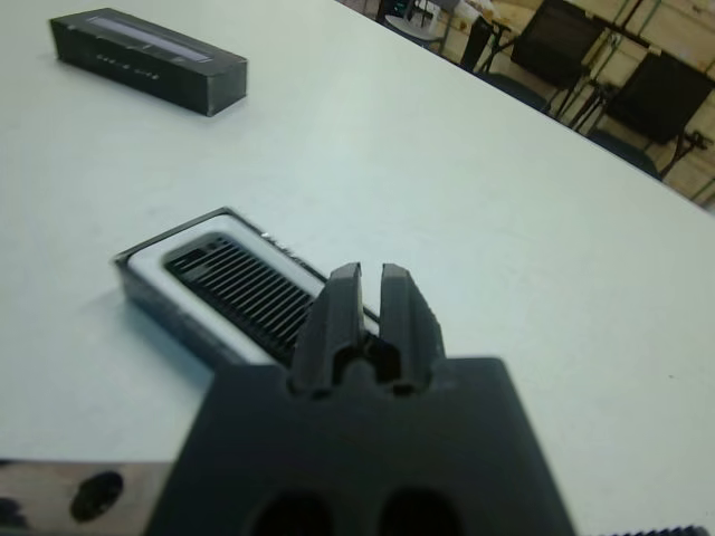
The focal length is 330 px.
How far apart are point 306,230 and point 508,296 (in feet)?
0.409

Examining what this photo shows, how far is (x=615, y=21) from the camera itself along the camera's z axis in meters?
2.087

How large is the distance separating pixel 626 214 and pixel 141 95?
45.1cm

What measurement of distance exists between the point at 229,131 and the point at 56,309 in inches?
6.12

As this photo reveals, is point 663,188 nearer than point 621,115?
Yes

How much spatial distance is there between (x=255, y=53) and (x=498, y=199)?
27.6 centimetres

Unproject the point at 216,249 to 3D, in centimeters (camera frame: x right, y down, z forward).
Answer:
(-5.7, -1.4, 12.4)

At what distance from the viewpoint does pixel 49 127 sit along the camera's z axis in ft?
0.553

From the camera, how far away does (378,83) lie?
383mm

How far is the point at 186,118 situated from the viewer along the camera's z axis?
21.3 cm

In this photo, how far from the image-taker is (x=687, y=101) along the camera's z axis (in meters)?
1.897

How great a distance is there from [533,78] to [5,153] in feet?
9.372

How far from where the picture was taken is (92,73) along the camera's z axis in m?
0.214

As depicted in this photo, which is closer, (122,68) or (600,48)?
(122,68)

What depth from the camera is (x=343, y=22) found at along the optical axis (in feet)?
1.716

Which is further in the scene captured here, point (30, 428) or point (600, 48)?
point (600, 48)

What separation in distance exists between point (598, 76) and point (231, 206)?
2962 millimetres

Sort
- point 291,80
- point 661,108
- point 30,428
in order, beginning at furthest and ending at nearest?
1. point 661,108
2. point 291,80
3. point 30,428

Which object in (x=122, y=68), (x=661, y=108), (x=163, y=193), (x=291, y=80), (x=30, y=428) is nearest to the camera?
(x=30, y=428)

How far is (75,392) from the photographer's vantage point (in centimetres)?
9.8

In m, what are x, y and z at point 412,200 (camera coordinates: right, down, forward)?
(0.032, -0.062, 0.238)

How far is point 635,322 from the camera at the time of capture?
0.225 m

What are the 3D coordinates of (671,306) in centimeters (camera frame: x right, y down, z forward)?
(24.0, 1.6, 25.9)
